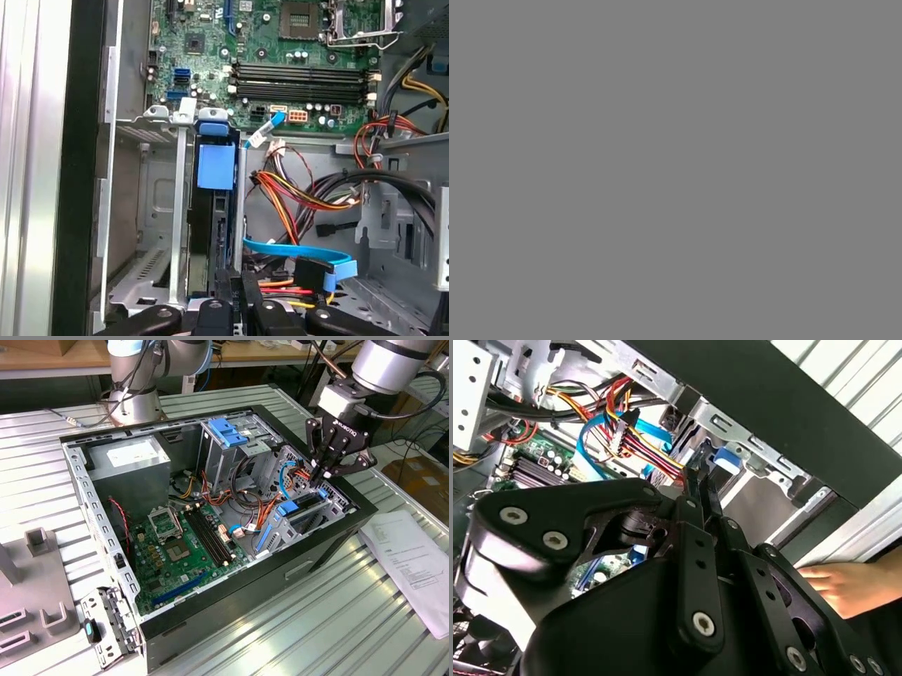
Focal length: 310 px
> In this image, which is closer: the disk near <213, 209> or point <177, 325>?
Point <177, 325>
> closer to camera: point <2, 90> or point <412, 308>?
Point <412, 308>
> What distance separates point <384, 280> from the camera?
~0.300 m
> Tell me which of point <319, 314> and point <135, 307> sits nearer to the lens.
Point <319, 314>
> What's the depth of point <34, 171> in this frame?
~0.343 m
